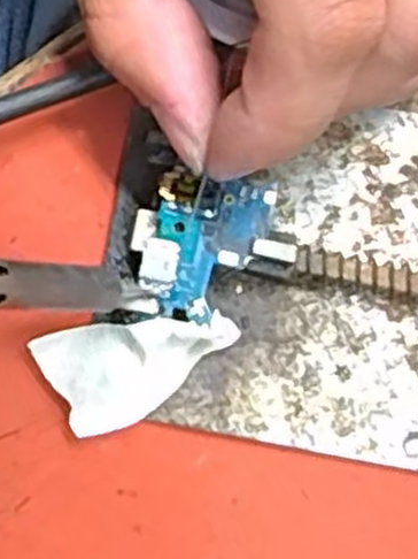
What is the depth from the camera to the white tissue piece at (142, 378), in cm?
19.5
